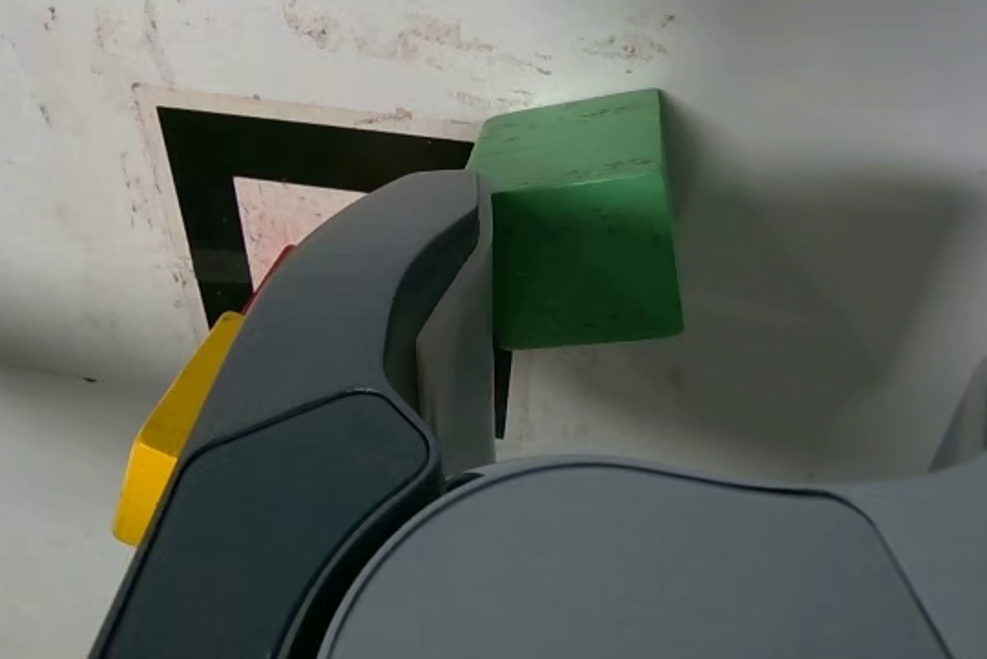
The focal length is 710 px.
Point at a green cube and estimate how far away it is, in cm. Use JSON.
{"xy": [573, 172], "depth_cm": 13.3}
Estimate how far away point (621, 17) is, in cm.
14.8
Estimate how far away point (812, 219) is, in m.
0.168
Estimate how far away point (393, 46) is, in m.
0.161
